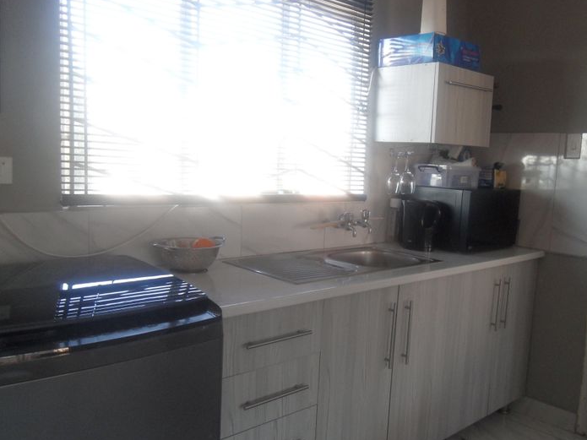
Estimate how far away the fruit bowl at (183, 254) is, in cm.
189.4
